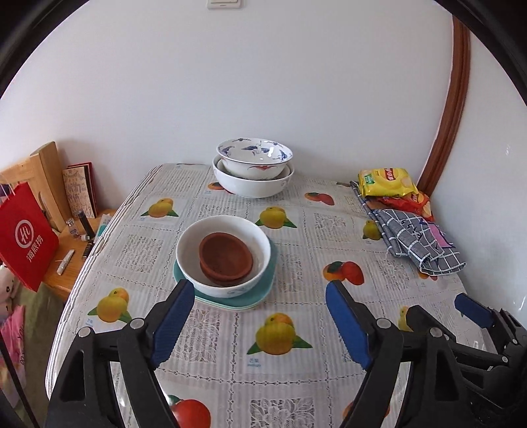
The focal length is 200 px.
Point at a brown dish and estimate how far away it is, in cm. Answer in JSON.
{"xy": [226, 259], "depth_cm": 26.2}
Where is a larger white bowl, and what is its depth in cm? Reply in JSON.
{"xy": [253, 189], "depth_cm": 42.0}
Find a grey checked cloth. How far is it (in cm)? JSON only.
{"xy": [407, 233], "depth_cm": 36.0}
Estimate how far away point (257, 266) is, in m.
0.269
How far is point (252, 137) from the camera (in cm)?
53.6
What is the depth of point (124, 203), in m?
0.409
